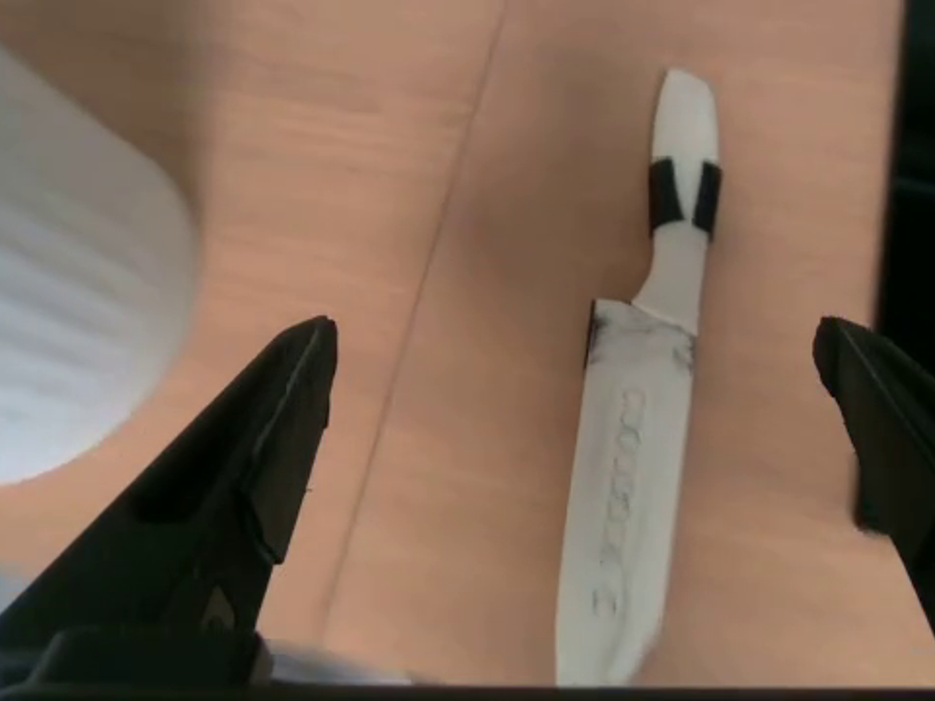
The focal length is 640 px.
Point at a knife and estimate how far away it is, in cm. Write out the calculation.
Location: (641, 332)
Opposite edges: (587, 373), (689, 386)
Size in the image = sqrt((689 - 587)^2 + (386 - 373)^2) = 103 px
Real size: about 4.4 cm
Distance from the camera = focal length * real size / size in the image = 640 * 4.4 / 103 = 27.3 cm
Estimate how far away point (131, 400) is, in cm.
27.3
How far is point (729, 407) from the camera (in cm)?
26.7
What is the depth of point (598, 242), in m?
0.29
